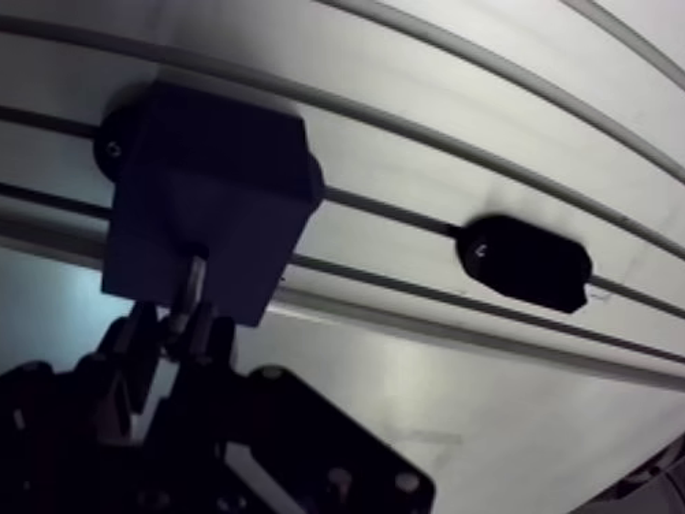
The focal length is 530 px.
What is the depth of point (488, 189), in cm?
27.2
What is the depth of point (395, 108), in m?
0.241
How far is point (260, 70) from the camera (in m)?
0.229
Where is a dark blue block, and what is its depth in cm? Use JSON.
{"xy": [209, 163], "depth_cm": 19.6}
